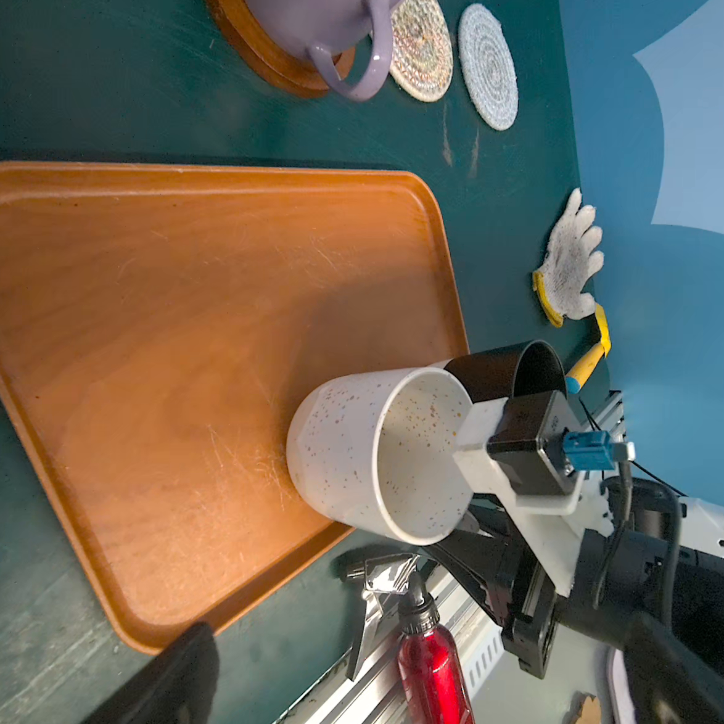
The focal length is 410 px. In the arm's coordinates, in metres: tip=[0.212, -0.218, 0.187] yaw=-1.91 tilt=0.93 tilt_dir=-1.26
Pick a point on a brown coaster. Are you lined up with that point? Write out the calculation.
Brown coaster: pixel (288, 73)
Going straight down, the gripper lands at: (167, 513)
Gap right in the image ≈ 0.059 m
Gap up in the image ≈ 0.246 m
Image right, in the arm's axes = (cos(yaw), sin(yaw)) = (cos(-1.91), sin(-1.91)) = (-0.333, -0.943)
Image up, in the arm's axes = (-sin(yaw), cos(yaw)) = (0.943, -0.333)
Move = gap right × image right + gap up × image up = 0.059 × (-0.333, -0.943) + 0.246 × (0.943, -0.333) = (0.212, -0.138) m
Target = tip + move = (0.212, -0.218) + (0.212, -0.138) = (0.424, -0.356) m
Distance to move = √(0.212² + (-0.138)²) = 0.253 m
Lined up (within 0.02 m)? 0.253 ≥ 0.02, so no
